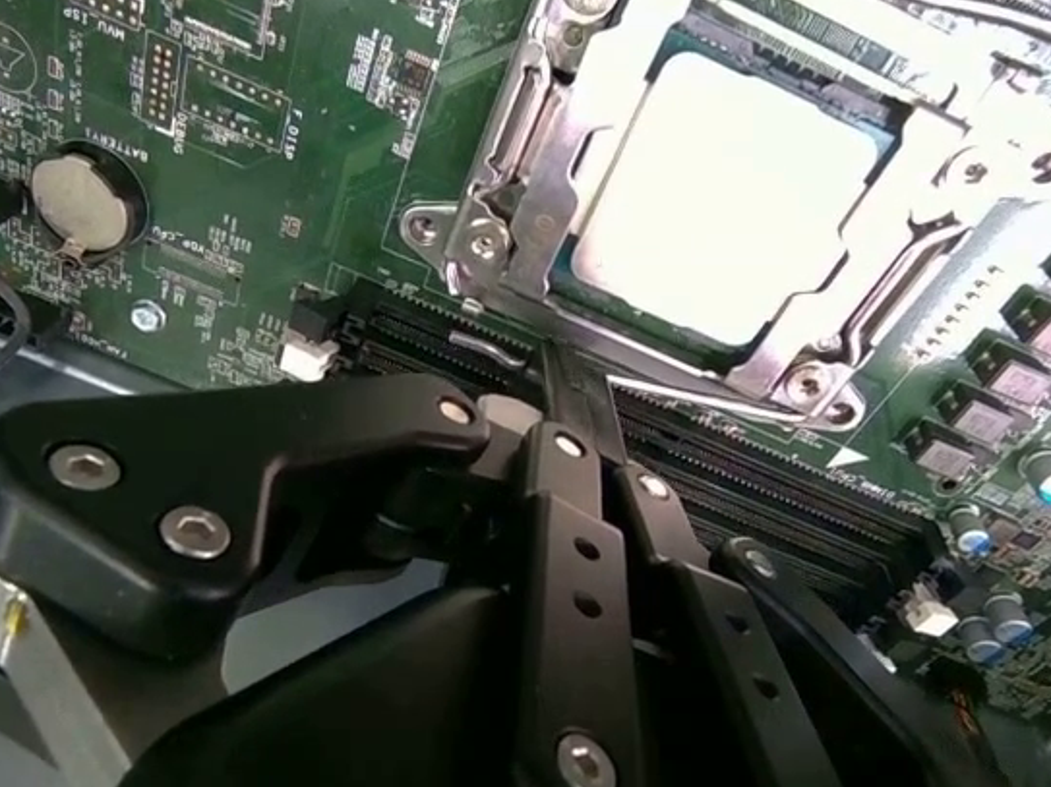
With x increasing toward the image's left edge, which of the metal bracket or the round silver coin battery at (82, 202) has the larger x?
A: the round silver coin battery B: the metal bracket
A
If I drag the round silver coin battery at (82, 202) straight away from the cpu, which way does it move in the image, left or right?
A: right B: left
B
